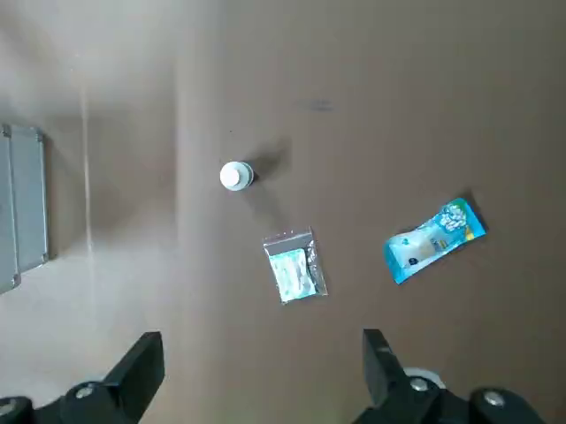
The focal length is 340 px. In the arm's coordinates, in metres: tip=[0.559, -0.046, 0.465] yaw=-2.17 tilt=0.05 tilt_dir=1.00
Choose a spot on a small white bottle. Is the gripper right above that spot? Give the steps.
Small white bottle: at (236, 174)
Where the gripper would land: (294, 214)
Gap right in the image ≈ -0.082 m
Gap up in the image ≈ 0.071 m
Image right, in the arm's axes = (cos(yaw), sin(yaw)) = (cos(-2.17), sin(-2.17)) = (-0.564, -0.826)
Image up, in the arm's axes = (-sin(yaw), cos(yaw)) = (0.826, -0.564)
Move = gap right × image right + gap up × image up = -0.082 × (-0.564, -0.826) + 0.071 × (0.826, -0.564) = (0.105, 0.028) m
New position = tip + move = (0.559, -0.046) + (0.105, 0.028) = (0.664, -0.018) m
Distance to move = √(0.105² + 0.028²) = 0.109 m
Lined up (within 0.02 m)? 0.109 ≥ 0.02, so no
